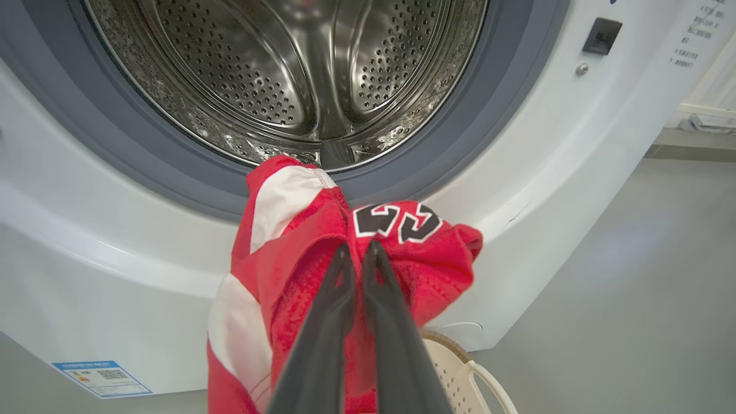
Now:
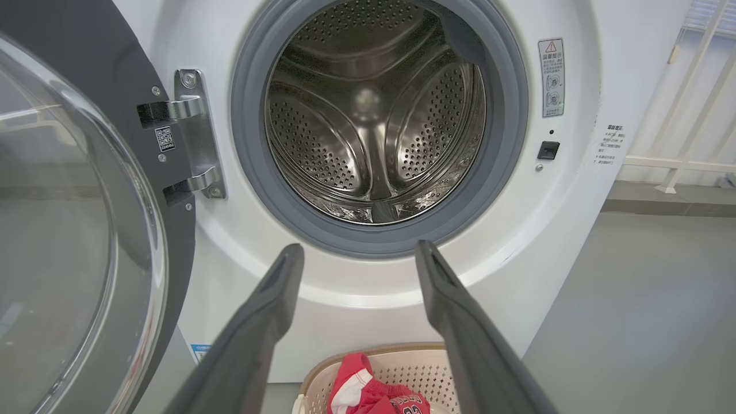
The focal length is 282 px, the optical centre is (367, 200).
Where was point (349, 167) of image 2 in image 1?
[286, 92]
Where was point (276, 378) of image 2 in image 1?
[199, 385]
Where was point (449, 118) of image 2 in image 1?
[421, 21]
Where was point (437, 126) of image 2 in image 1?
[406, 33]
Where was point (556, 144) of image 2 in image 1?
[617, 25]
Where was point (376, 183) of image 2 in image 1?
[326, 117]
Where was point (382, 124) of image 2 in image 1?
[326, 26]
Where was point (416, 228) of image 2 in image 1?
[379, 176]
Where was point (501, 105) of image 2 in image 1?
out of view
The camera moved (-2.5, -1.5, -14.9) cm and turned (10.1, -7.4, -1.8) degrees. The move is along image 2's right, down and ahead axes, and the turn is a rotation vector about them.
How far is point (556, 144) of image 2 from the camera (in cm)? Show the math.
Match in image 1: (617, 25)
Lens distortion: too large to triangulate
Estimated depth ≈ 31.8 cm
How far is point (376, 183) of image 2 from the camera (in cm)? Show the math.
Match in image 1: (326, 117)
Lens distortion: small
Without the rotation = (326, 117) rotated by (-10.1, 7.4, 1.8) degrees = (365, 169)
Disparity in y = 169 − 183 = -14 px
Pixels from centre = 169 − 200 = -31 px
Depth = (focal length × move down − pixels from centre × move ahead) / disparity = (282 × (-1.5) − (-31) × (-14.9)) / (-14) = (-423 − 461.9) / (-14) = -884.9 / (-14) = 63.2 cm
